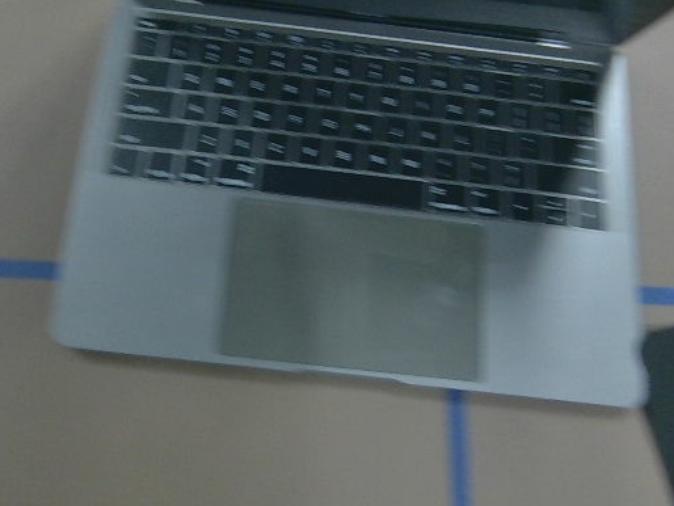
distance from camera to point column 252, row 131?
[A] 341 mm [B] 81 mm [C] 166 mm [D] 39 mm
[A] 341 mm
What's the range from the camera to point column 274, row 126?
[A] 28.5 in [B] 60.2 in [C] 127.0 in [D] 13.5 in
[D] 13.5 in
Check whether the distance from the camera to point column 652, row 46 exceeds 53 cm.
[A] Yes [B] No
[B] No
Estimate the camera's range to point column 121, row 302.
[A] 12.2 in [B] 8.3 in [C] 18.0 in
[A] 12.2 in
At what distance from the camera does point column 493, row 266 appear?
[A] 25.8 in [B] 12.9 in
[B] 12.9 in
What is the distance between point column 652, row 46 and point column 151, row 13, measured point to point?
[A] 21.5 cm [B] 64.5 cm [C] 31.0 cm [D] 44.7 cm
[C] 31.0 cm
